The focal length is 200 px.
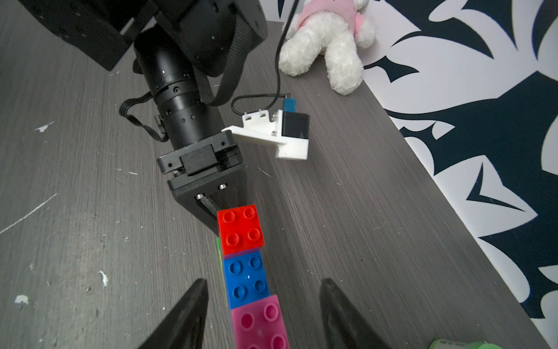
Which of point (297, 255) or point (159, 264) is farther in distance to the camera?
point (297, 255)

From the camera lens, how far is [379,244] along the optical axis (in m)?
0.285

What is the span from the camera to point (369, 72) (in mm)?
512

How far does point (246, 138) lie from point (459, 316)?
0.354m

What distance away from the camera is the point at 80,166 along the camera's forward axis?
0.790 feet

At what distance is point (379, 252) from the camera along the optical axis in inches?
10.95

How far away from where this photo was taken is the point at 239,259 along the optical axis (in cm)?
15.4

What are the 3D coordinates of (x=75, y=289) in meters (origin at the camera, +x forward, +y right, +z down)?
(0.186, -0.186, 0.101)

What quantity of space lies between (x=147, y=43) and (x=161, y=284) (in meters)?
0.213

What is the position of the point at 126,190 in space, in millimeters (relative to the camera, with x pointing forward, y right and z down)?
(240, -177, 17)

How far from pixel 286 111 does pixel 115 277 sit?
0.767ft

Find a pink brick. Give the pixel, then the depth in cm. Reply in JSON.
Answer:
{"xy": [259, 322], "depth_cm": 12.6}

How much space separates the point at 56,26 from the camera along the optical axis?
5.56 inches

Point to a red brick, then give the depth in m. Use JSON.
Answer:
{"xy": [240, 229], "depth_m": 0.148}

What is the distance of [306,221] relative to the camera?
274 millimetres

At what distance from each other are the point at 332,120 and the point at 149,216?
34.8cm

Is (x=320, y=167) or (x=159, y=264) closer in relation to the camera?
(x=159, y=264)

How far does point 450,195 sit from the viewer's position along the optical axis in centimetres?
39.0

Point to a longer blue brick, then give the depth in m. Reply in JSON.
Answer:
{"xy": [246, 279], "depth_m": 0.148}

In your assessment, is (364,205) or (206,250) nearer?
(206,250)
